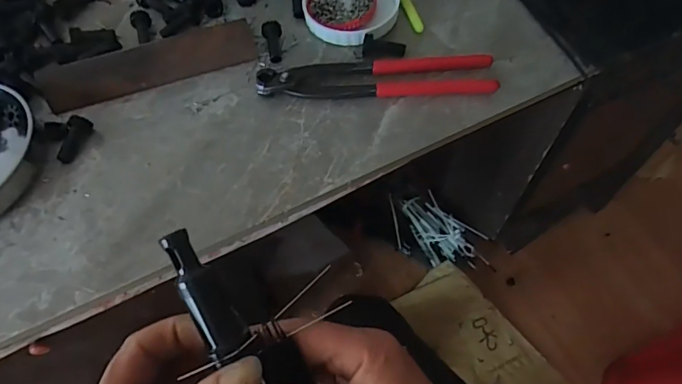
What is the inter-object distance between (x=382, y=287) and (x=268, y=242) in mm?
296

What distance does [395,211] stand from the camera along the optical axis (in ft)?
3.907

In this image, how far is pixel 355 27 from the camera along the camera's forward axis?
431 mm

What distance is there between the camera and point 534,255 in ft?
3.634

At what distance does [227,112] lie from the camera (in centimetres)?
39.8

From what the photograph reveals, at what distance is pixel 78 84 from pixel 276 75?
17.7cm

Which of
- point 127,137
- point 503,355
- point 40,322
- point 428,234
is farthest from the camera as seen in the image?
point 428,234

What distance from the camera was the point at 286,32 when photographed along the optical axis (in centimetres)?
44.1

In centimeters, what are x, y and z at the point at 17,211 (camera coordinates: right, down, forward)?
(-24.9, 1.5, 36.0)

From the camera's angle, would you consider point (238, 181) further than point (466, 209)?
No

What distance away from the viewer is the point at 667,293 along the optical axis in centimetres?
121.0

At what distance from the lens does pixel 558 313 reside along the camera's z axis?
1089 mm

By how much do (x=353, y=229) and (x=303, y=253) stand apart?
0.138 m

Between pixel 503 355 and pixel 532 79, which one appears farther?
pixel 503 355

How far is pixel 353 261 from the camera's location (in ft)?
3.808

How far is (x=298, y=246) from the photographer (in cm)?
115.7

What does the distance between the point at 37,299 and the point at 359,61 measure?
311 millimetres

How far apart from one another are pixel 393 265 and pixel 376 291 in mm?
75

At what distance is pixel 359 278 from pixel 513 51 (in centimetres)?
81.7

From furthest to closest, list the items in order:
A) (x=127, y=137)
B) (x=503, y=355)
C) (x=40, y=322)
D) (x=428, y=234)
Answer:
(x=428, y=234), (x=503, y=355), (x=127, y=137), (x=40, y=322)

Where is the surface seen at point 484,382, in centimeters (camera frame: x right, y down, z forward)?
(31.0, 41.3, 101.4)

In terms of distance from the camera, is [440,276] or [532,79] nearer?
[532,79]

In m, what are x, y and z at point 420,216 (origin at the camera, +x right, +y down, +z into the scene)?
(0.198, 0.061, 1.167)
